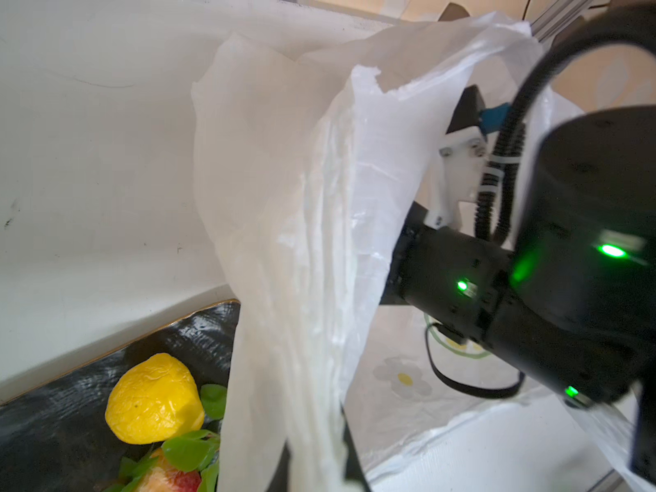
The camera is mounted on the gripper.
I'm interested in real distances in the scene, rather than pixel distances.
How far is the spot at <61, 212> to the spot at <28, 247>?

1.3in

Of the two, the spot at <614, 258> and the spot at <89, 199>, which one is farther back?

The spot at <89, 199>

The spot at <614, 136> and the spot at <28, 247>: which of them is farther from the lens?

The spot at <28, 247>

Compare the depth of the spot at <33, 372> and the spot at <137, 168>; which is closer to the camera?

The spot at <33, 372>

Is distance camera to the spot at <61, 212> smaller than 4in? (yes/no)

No

Estimate the distance that separates the spot at <89, 199> and the spot at <614, 258>.

13.5in

Give an estimate of the distance between the spot at <33, 372> and the spot at <614, 136>.

14.2in

